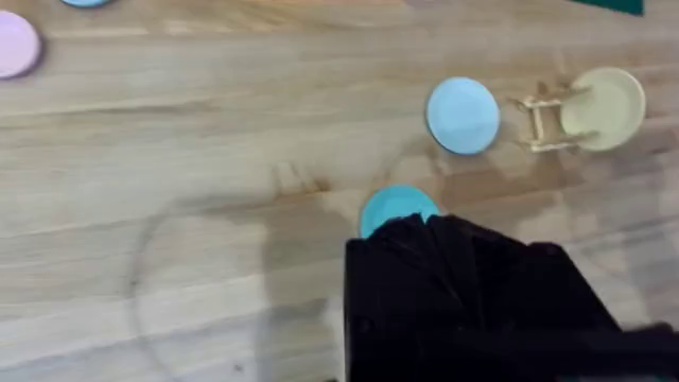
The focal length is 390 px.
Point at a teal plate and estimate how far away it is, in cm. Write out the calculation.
Position in the image: (395, 208)
Endpoints: (360, 216), (429, 196)
Span in pixels = sqrt((429 - 360)**2 + (216 - 196)**2) = 72 px
True span ~ 10.4 cm
Depth = focal length * true span / span in pixels = 390 * 10.4 / 72 = 56.3 cm
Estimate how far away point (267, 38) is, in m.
0.52
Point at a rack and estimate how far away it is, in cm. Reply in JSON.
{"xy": [543, 117], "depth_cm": 60.1}
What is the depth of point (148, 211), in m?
0.47
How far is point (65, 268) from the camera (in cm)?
43.9
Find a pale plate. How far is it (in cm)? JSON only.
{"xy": [463, 115], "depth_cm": 56.6}
